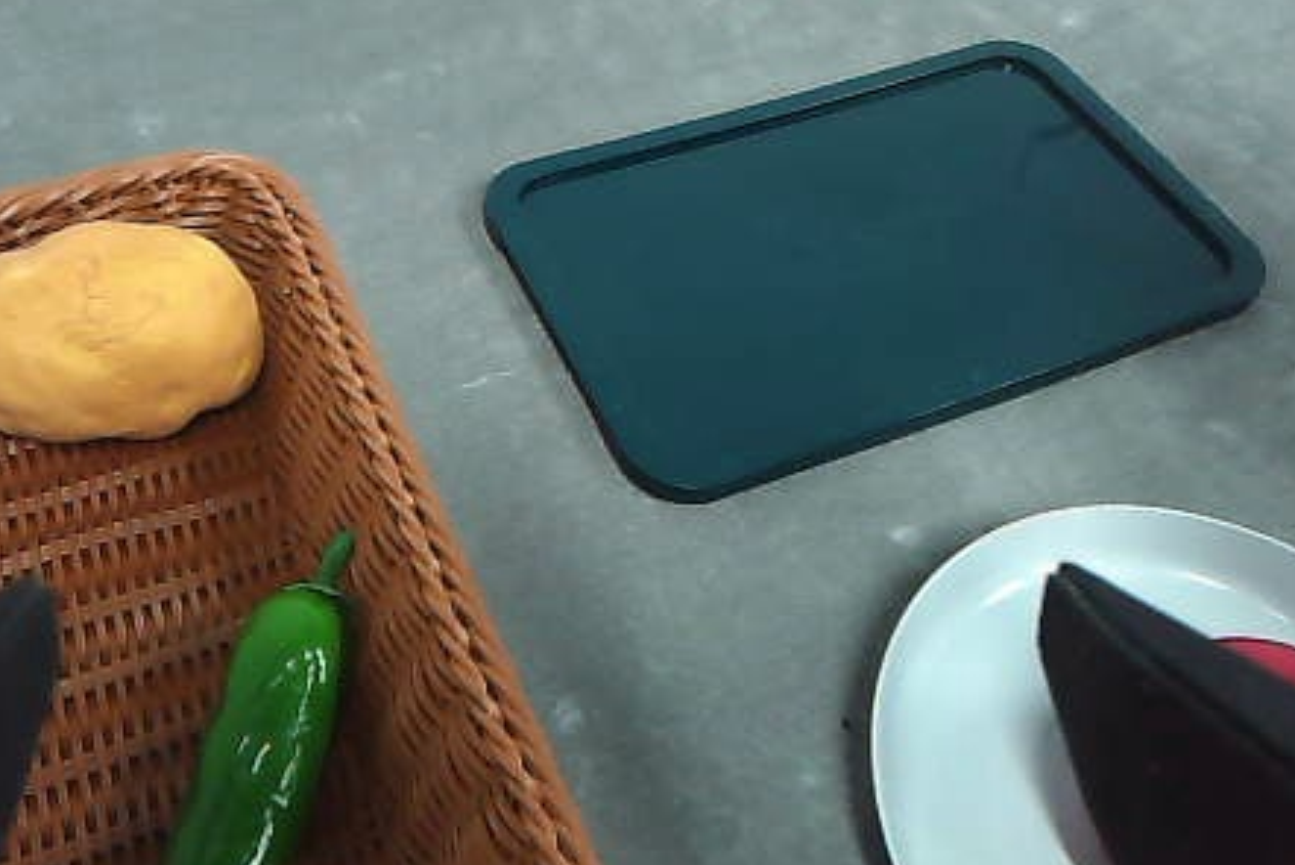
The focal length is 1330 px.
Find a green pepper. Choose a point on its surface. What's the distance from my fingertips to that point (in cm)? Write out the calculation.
Where the fingertips would meet: pixel (566, 609), depth ≈ 12.3 cm
Green pepper: pixel (247, 766), depth ≈ 32.8 cm
Ahead = object depth - fingertip depth = 32.8 - 12.3 = 20.5 cm
Right of the fingertips ≈ -7.7 cm
Down from the fingertips ≈ 8.8 cm
Distance = √(ahead² + right² + down²) = √(20.5² + (-7.7)² + 8.8²) = 23.6 cm
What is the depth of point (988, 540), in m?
0.414
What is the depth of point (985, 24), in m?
0.633
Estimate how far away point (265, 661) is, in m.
0.345
